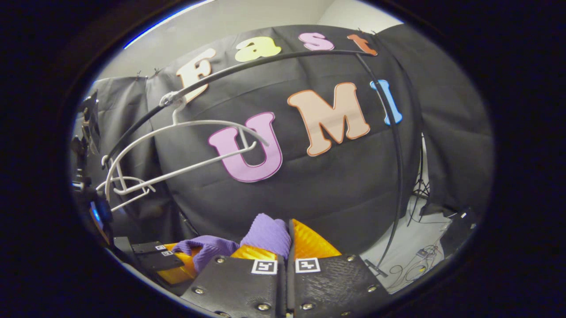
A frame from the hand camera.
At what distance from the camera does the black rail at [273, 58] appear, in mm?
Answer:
220mm
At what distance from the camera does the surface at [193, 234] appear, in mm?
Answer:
502mm
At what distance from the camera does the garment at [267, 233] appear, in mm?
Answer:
100mm
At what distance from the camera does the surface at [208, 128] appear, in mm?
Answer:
539mm
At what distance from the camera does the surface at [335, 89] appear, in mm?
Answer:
522mm
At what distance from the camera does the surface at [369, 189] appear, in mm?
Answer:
620mm
